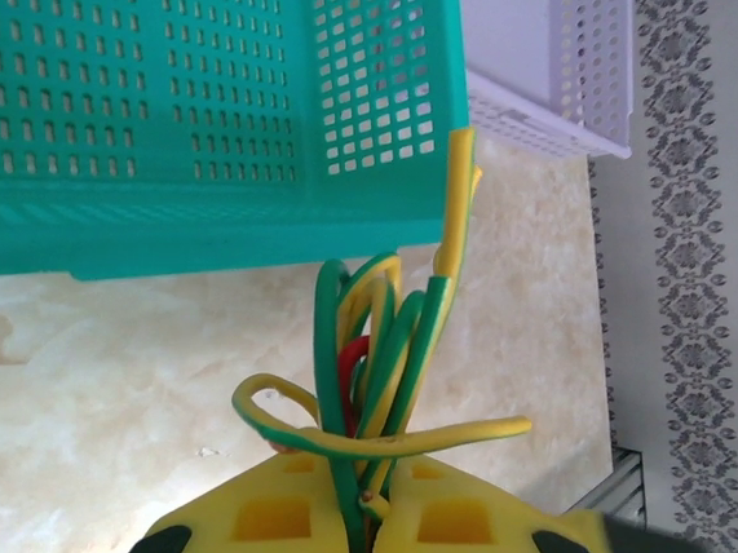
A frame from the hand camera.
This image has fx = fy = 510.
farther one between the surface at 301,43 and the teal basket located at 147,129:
The surface at 301,43.
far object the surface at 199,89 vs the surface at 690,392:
The surface at 690,392.
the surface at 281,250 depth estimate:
20.3 cm.
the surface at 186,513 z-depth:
6.6 cm.
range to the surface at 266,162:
31.3 cm.
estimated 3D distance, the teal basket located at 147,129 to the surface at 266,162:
7.1 cm.
